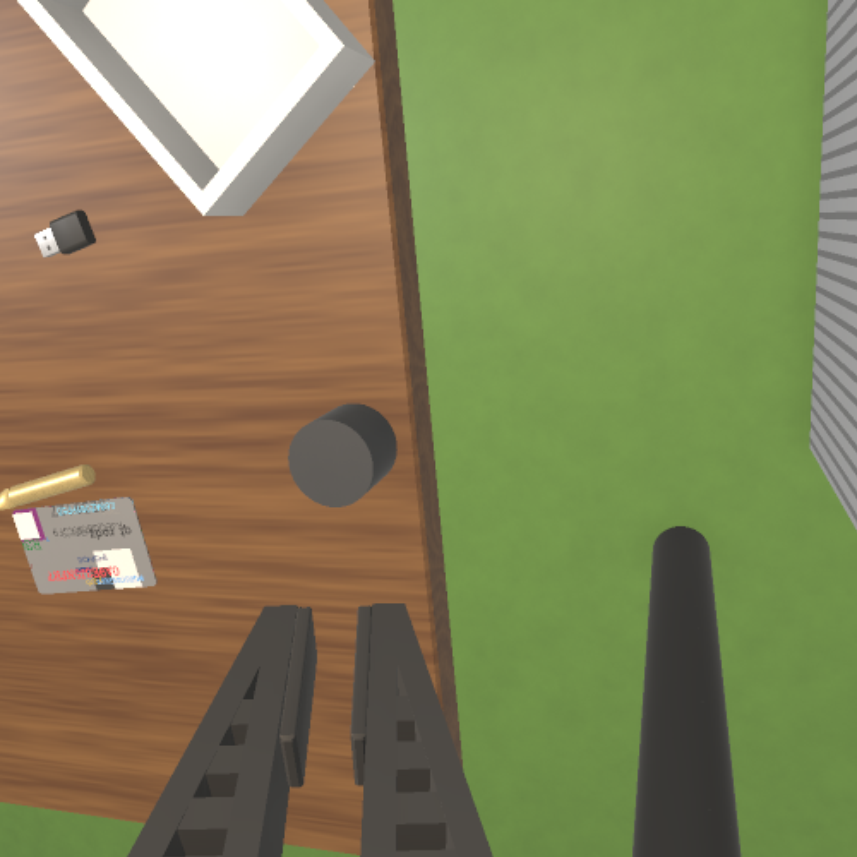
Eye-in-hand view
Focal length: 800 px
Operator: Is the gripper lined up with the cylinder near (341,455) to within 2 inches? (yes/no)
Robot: No.
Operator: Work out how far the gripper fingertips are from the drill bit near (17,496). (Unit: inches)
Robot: 16.1 inches.
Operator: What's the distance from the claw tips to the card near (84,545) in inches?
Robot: 15.9 inches.
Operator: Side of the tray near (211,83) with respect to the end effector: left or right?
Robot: Left.
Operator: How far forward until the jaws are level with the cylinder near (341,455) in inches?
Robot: 8.7 inches.
